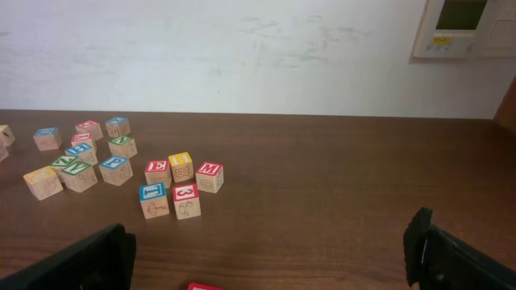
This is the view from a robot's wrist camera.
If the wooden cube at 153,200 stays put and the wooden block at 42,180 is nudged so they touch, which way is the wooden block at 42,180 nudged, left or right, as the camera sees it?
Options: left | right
right

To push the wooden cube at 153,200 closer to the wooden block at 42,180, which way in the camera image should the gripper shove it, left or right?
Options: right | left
left

